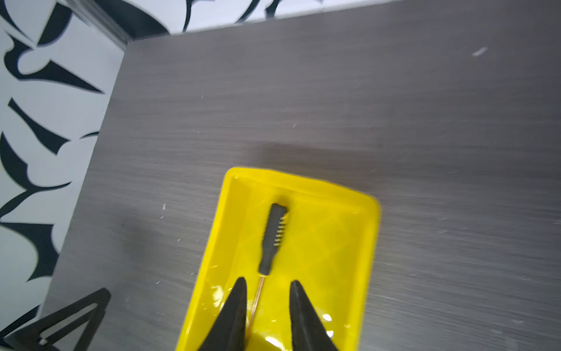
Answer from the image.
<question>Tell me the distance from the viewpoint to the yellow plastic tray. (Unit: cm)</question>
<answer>26.2 centimetres</answer>
